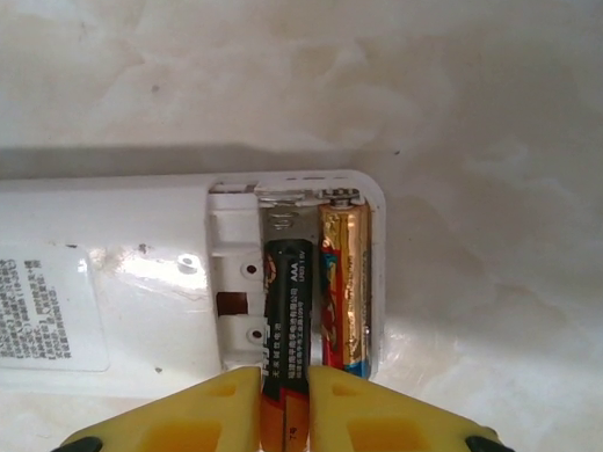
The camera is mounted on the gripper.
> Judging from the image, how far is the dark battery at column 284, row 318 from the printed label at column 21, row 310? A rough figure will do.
0.06 metres.
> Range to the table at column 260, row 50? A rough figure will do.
0.10 metres.
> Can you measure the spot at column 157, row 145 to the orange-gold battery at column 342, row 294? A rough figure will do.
0.05 metres.
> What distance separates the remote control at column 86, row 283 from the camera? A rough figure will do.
0.10 metres.
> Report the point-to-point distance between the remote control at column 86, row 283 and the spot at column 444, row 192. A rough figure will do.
0.08 metres.
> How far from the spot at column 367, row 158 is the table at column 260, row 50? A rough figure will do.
0.03 metres.
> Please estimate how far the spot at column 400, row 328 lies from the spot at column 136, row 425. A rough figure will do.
0.07 metres.
